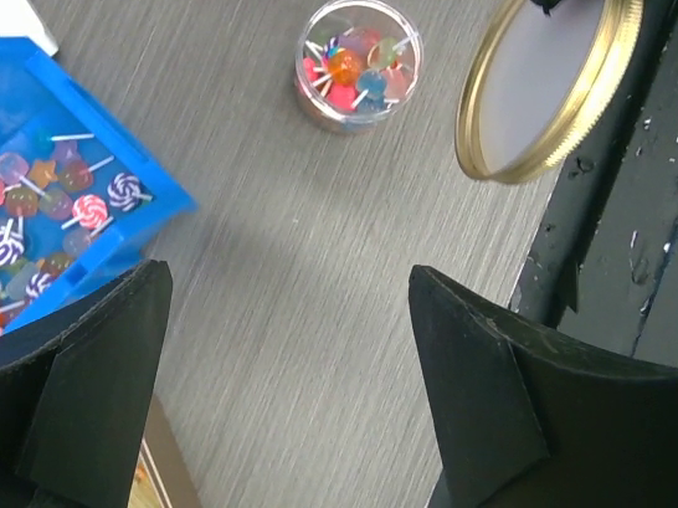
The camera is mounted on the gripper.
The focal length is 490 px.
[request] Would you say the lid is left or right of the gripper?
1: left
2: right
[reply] 2: right
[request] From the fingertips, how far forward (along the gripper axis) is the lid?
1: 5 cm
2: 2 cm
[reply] 1: 5 cm
